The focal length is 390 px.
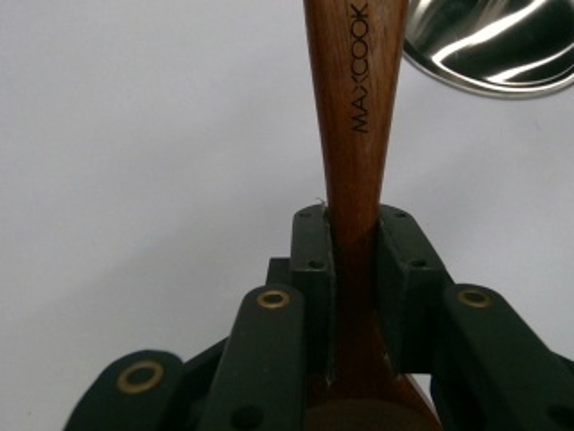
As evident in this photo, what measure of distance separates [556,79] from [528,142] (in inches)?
2.12

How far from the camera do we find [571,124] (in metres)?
0.216

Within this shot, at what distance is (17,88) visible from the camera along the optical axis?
24.9cm

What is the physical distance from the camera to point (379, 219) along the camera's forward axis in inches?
3.74

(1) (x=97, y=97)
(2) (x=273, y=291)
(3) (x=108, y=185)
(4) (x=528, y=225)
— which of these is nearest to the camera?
(2) (x=273, y=291)

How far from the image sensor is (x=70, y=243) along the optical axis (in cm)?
19.9

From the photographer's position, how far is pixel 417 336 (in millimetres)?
78

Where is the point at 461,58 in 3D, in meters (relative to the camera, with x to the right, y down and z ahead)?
(0.110, -0.098, 0.237)

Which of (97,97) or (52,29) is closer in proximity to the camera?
(97,97)

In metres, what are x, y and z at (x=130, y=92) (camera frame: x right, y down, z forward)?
(-0.096, -0.075, 0.242)

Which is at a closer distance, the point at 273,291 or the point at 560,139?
the point at 273,291

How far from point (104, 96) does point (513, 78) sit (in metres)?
0.251

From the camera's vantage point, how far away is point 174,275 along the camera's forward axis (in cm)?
18.9

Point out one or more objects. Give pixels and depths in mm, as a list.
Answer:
- wooden spoon [359, 117]: 80 mm

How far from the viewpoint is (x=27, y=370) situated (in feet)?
0.568

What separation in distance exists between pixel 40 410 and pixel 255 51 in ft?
0.733

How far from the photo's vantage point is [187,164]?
21.6 cm

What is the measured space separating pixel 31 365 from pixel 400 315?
17.2cm
